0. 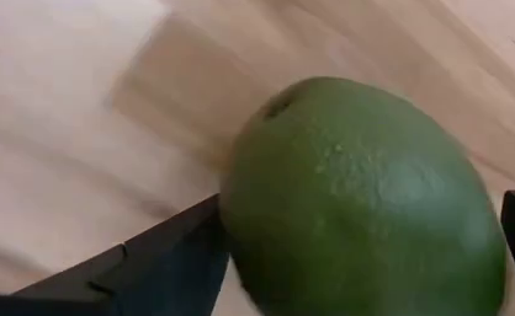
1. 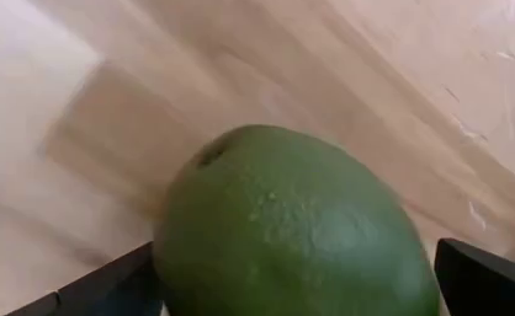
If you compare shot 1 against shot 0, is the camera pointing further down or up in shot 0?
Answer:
down
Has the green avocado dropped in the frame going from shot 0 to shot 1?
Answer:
yes
